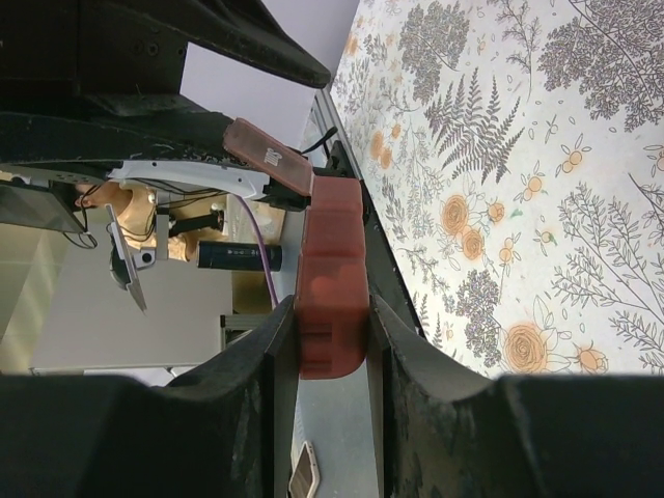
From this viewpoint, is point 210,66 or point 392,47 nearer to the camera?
point 392,47

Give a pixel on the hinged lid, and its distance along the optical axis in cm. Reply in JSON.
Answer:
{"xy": [265, 157], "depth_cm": 16.6}

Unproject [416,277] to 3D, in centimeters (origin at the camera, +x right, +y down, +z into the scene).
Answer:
(9.1, 2.7, 45.9)

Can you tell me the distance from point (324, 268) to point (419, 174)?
14.26 inches

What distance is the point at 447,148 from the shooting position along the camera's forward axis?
419 millimetres

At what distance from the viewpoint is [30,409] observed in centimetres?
3.3

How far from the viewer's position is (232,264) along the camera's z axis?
0.993 m

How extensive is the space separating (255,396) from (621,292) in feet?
0.858

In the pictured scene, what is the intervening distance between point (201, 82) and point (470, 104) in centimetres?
59.5

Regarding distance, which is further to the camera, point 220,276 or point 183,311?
point 220,276

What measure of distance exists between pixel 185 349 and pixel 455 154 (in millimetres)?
2343

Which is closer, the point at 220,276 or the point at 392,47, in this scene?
the point at 392,47

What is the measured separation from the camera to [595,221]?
265 millimetres

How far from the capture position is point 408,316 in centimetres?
47.0

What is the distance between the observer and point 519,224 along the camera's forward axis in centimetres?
32.5

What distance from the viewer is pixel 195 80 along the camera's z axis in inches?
30.94

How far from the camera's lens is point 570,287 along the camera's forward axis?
27.9 cm

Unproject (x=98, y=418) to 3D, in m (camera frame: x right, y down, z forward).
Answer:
(-0.019, 0.013, 0.032)
